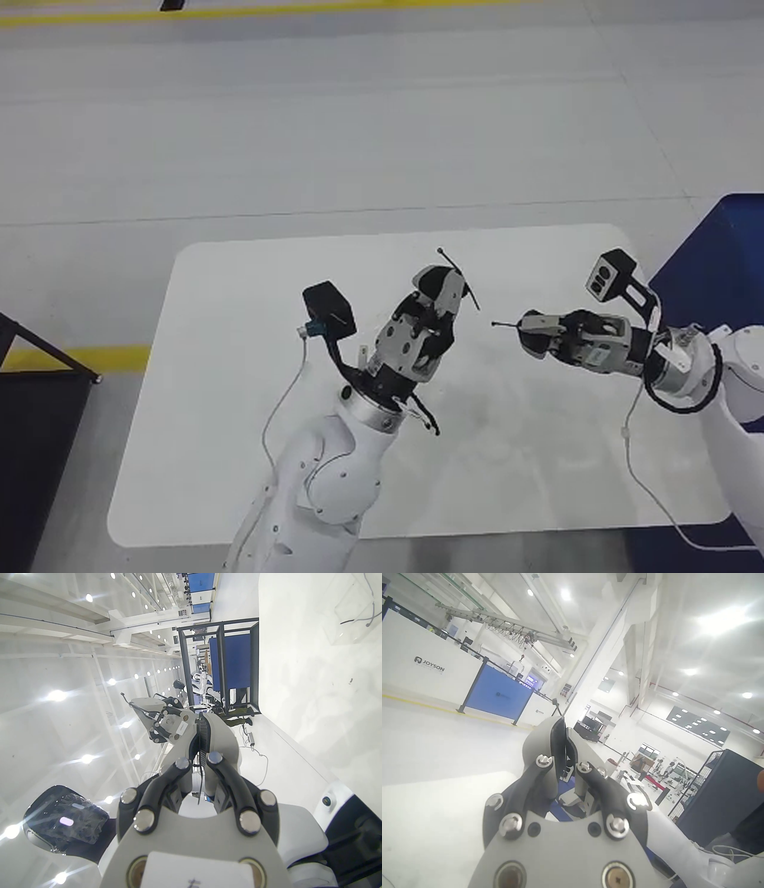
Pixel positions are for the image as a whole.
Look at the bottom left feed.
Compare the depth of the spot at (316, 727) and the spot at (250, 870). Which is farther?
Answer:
spot at (316, 727)
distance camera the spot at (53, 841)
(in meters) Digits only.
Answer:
0.320
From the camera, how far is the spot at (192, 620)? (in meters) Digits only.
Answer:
5.131
